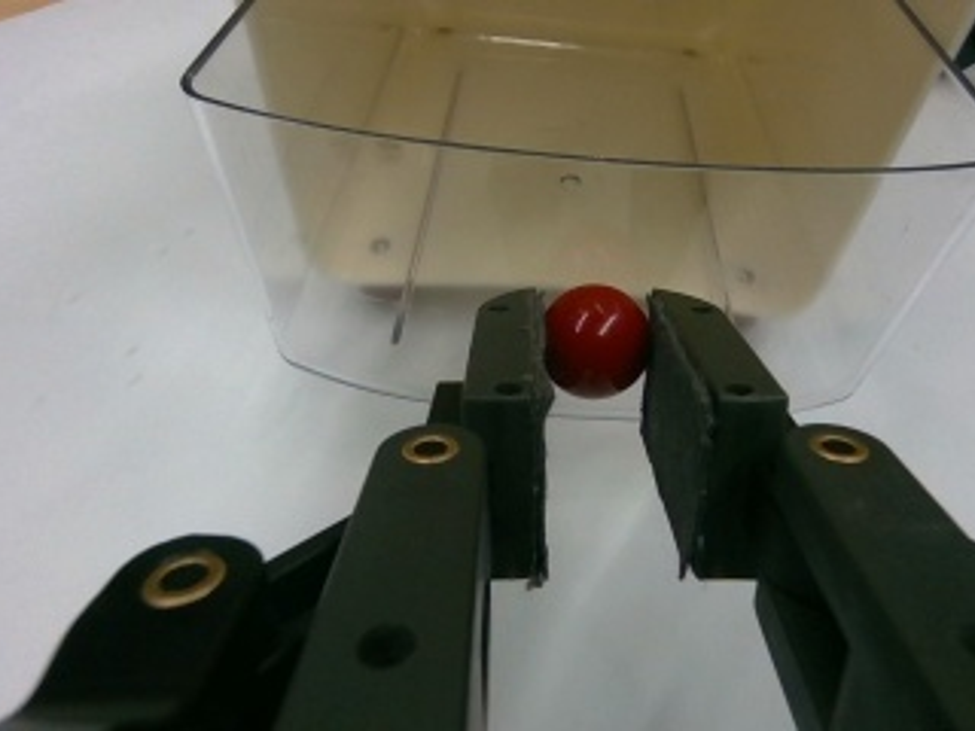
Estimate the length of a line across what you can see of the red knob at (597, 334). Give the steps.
True size: about 1.9 cm
Opposite edges: (597, 284), (597, 397)
Size in the image = 397 - 284 = 113 px
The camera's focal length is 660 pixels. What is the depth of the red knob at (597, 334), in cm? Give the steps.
Distance = focal length * true size / size in the image = 660 * 1.9 / 113 = 11.1 cm
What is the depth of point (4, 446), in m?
0.147
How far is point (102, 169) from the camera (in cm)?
21.0
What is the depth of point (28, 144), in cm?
21.5
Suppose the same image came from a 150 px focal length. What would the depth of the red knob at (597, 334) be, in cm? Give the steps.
Distance = focal length * true size / size in the image = 150 * 1.9 / 113 = 2.5 cm
